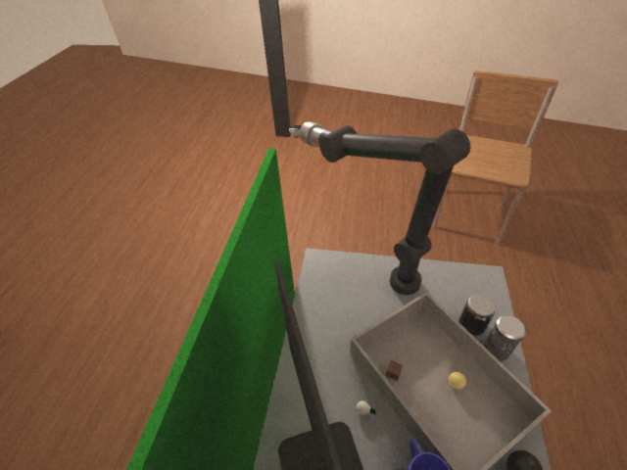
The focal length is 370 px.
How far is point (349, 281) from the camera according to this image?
1.171 m

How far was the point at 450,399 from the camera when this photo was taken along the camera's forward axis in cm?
90.7

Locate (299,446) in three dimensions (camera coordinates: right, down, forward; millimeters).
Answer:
(-32, 476, 844)

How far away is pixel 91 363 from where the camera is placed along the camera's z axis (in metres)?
1.857

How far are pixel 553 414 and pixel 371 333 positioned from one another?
1.187 meters

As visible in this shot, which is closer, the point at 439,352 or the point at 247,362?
the point at 247,362

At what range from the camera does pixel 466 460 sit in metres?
0.816

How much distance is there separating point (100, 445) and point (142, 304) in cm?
71.5

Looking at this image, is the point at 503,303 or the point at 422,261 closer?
the point at 503,303

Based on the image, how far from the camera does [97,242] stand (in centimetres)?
245.2

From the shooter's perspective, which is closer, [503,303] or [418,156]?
[418,156]

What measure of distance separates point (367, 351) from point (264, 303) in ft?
1.019

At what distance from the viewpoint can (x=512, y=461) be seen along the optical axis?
770 mm

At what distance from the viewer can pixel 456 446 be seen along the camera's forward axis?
837mm

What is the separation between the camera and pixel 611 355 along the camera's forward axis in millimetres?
1776

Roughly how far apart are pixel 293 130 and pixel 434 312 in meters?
0.663

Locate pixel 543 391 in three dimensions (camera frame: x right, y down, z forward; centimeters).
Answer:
(102.8, 70.0, 167.6)
